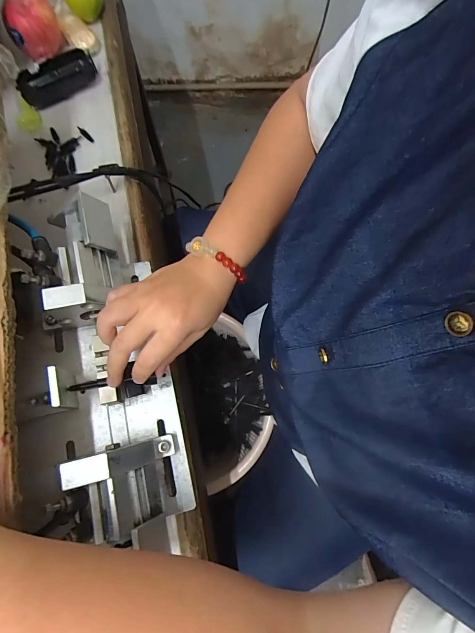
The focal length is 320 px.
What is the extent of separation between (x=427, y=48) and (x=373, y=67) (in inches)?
1.07

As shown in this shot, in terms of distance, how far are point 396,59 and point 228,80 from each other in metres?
1.283

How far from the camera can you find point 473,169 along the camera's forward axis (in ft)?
0.545

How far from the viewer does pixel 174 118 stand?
131.3 centimetres

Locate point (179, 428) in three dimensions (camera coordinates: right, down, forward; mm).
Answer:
(-63, 121, 342)

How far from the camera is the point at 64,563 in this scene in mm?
178

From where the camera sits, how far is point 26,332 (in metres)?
0.334

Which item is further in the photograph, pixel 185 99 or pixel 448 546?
pixel 185 99

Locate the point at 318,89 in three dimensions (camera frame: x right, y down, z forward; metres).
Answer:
(0.073, -0.205, 0.300)

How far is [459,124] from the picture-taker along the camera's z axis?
0.174m

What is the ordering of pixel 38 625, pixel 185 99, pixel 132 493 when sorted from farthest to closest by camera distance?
1. pixel 185 99
2. pixel 132 493
3. pixel 38 625

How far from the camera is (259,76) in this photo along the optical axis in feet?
3.996

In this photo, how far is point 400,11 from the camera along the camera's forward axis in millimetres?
181

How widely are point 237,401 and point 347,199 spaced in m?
0.386

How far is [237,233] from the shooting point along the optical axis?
12.93 inches

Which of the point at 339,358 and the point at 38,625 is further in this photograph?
the point at 339,358

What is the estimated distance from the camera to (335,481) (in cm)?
24.2

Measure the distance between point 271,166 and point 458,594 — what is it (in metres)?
0.334

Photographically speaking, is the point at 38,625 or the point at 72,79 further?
the point at 72,79

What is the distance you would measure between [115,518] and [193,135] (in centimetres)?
140.4

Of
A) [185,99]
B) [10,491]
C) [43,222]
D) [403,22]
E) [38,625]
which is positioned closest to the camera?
[38,625]

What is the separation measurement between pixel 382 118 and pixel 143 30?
124.2 cm

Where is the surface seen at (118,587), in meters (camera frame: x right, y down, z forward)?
(-0.067, 0.153, 0.176)
